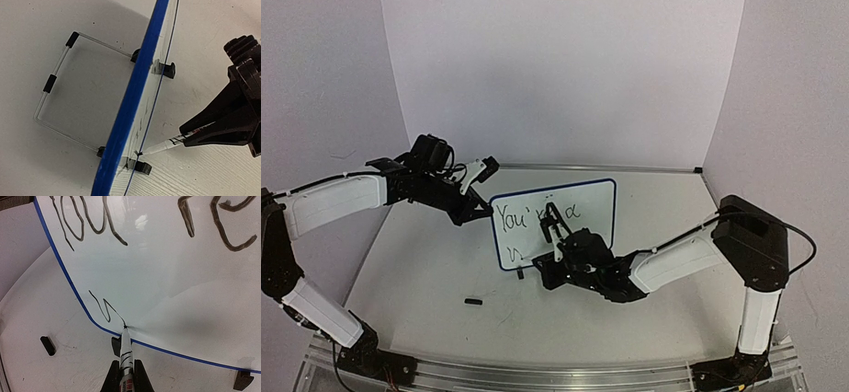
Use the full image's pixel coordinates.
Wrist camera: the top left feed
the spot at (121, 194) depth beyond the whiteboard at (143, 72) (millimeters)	180
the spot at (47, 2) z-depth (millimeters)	355
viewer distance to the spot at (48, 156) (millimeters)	262
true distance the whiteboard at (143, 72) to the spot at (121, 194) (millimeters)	225
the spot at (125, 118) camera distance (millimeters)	71
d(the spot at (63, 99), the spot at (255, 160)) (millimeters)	340
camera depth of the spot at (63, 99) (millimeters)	294
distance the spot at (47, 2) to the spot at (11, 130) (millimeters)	247
